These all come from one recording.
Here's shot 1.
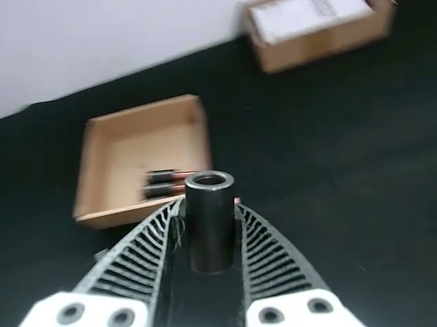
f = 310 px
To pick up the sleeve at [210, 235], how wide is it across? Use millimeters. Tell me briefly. Somewhere near 20mm.
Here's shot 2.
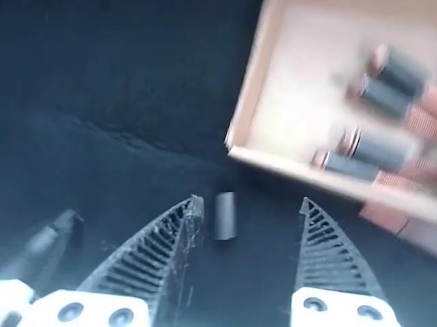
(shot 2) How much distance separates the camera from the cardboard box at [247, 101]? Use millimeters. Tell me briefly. About 241mm.
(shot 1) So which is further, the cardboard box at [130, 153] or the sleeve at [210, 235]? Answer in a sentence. That's the cardboard box.
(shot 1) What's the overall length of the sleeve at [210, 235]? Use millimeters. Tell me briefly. Around 42mm long.
